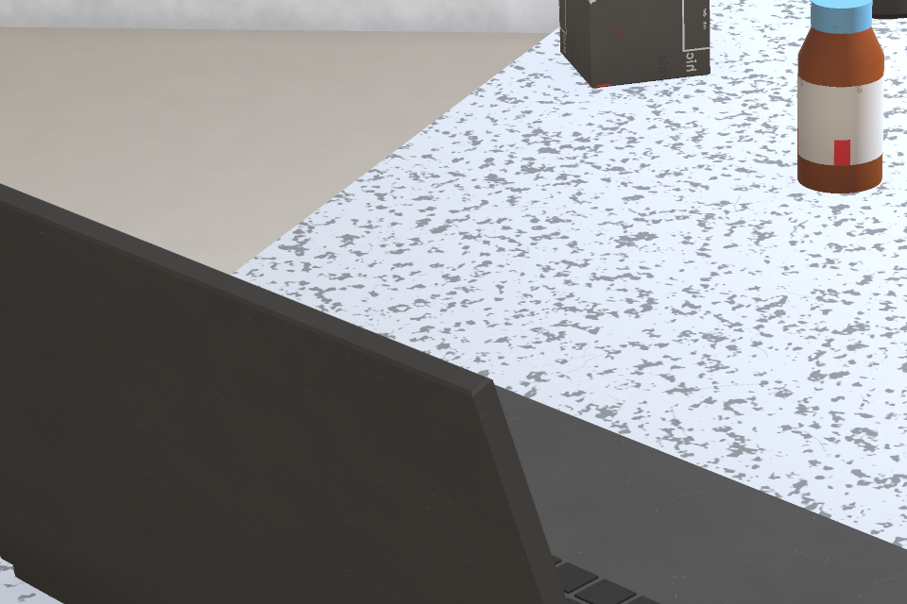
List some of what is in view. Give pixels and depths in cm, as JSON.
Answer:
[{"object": "bottle", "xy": [840, 99], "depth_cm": 142.5}]

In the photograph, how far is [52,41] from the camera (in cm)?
404.9

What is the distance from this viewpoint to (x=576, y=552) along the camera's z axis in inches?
42.87

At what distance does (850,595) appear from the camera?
1.050 meters

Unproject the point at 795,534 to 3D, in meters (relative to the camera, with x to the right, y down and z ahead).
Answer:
(0.129, 0.088, 1.095)

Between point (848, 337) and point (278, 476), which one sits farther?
point (848, 337)

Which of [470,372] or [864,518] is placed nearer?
[470,372]

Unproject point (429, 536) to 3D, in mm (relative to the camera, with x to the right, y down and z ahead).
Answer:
(-7, 68, 835)

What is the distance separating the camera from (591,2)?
158.5 cm

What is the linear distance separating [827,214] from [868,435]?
0.245 meters

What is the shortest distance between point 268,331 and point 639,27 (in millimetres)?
800

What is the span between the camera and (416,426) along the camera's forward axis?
2.621 ft

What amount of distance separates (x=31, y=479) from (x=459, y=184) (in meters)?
0.484

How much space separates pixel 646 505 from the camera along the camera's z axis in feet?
3.680

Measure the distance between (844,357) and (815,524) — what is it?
0.179 metres

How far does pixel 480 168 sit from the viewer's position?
1499 mm

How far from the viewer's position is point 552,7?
3.970 metres

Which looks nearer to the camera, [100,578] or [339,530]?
[339,530]
